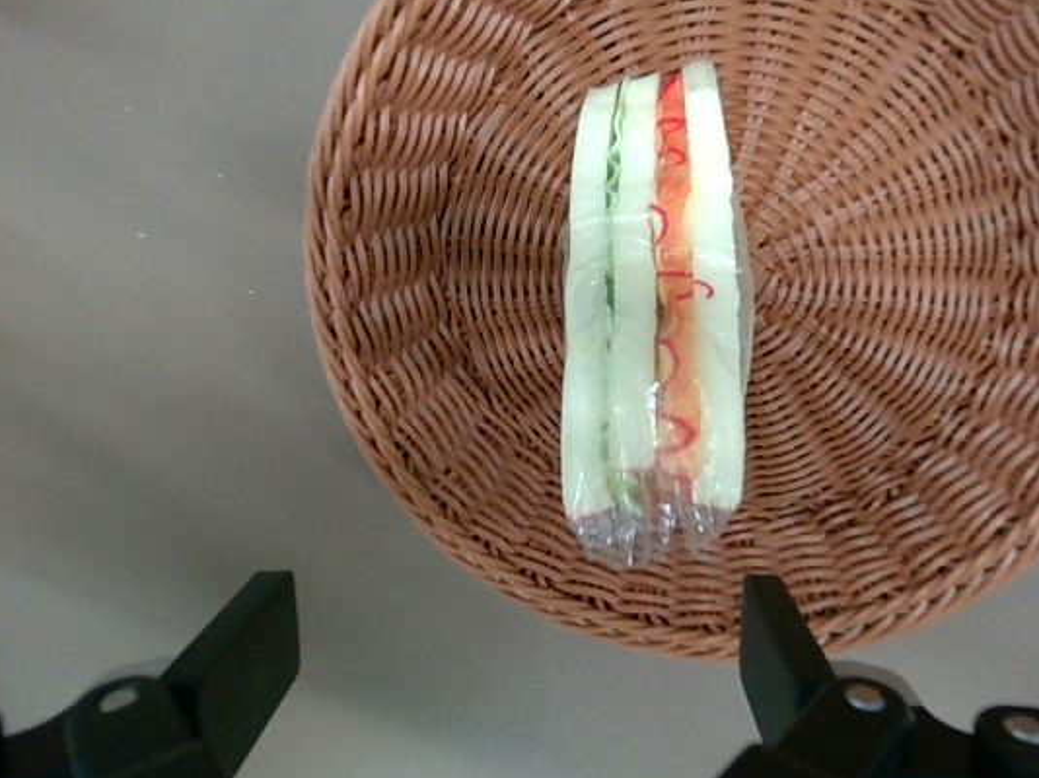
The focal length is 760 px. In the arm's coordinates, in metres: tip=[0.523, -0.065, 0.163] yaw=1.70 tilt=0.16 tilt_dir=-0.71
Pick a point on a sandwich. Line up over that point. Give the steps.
Sandwich: pixel (654, 314)
Spot straight below the gripper: (550, 504)
Gap right in the picture ~ 0.026 m
Gap up in the picture ~ 0.045 m
Picture right, in the arm's axes = (cos(yaw), sin(yaw)) = (cos(1.70), sin(1.70)) = (-0.129, 0.992)
Picture up, in the arm's axes = (-sin(yaw), cos(yaw)) = (-0.992, -0.129)
Move = gap right * picture right + gap up * picture up = 0.026 * (-0.129, 0.992) + 0.045 * (-0.992, -0.129) = (-0.048, 0.020) m
New position = tip + move = (0.523, -0.065) + (-0.048, 0.020) = (0.475, -0.045) m
Distance to move = sqrt((-0.048)**2 + 0.020**2) = 0.052 m
Already lined up (within 0.02 m)? 0.052 >= 0.02, so no
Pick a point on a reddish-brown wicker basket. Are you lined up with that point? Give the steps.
Reddish-brown wicker basket: pixel (925, 253)
Spot straight below the gripper: (550, 504)
Gap right in the picture ~ 0.125 m
Gap up in the picture ~ 0.050 m
Picture right, in the arm's axes = (cos(yaw), sin(yaw)) = (cos(1.70), sin(1.70)) = (-0.129, 0.992)
Picture up, in the arm's axes = (-sin(yaw), cos(yaw)) = (-0.992, -0.129)
Move = gap right * picture right + gap up * picture up = 0.125 * (-0.129, 0.992) + 0.050 * (-0.992, -0.129) = (-0.066, 0.118) m
New position = tip + move = (0.523, -0.065) + (-0.066, 0.118) = (0.457, 0.053) m
Distance to move = sqrt((-0.066)**2 + 0.118**2) = 0.135 m
Lined up (within 0.02 m)? 0.135 >= 0.02, so no
